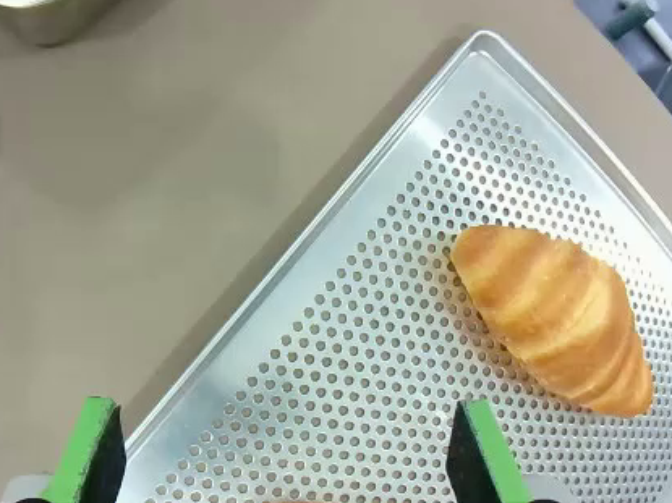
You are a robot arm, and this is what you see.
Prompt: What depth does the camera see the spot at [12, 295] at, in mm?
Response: 232 mm

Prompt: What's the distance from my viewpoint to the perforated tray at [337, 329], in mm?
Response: 271 mm

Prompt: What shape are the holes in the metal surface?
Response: The holes are round.

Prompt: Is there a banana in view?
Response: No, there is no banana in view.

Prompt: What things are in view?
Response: A croissant, a perforated metal tray, a brownish-grey surface, part of a metallic round object at the top left, and green and black gripper fingers are in view.

